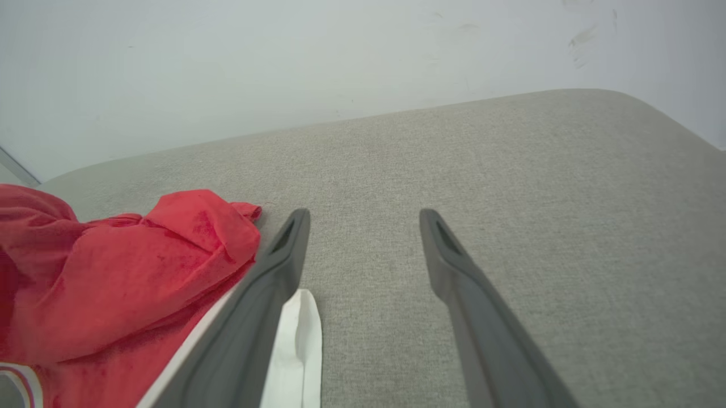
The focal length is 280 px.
sensor-to-spot at x=642, y=96 distance ... 52.6 cm
the spot at x=558, y=273 z-depth ... 18.6 cm
depth to the spot at x=421, y=136 ... 34.3 cm
the spot at x=302, y=373 vs the spot at x=253, y=88 closest ... The spot at x=302, y=373
